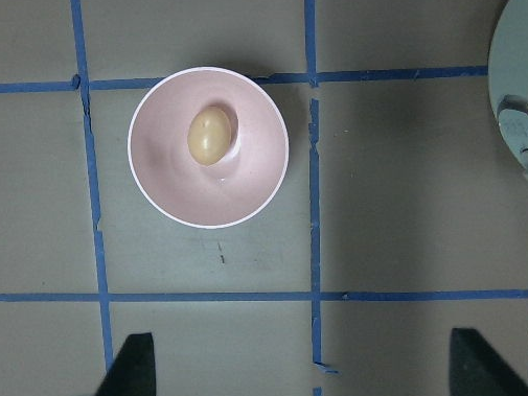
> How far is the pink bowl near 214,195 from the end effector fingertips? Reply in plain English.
Straight-line range from the fingertips to the pink bowl near 214,195: 35.0 cm.
